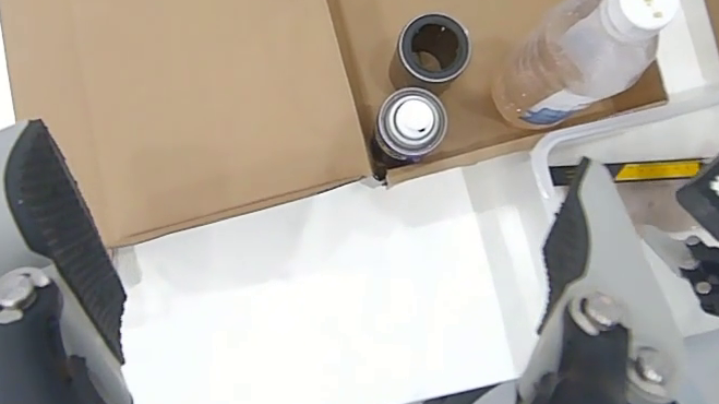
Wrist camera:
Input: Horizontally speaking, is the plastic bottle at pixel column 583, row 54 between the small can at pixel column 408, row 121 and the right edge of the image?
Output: Yes
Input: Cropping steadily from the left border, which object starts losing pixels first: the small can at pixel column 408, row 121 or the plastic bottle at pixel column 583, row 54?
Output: The small can
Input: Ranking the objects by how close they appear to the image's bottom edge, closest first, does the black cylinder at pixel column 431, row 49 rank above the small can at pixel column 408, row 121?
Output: No
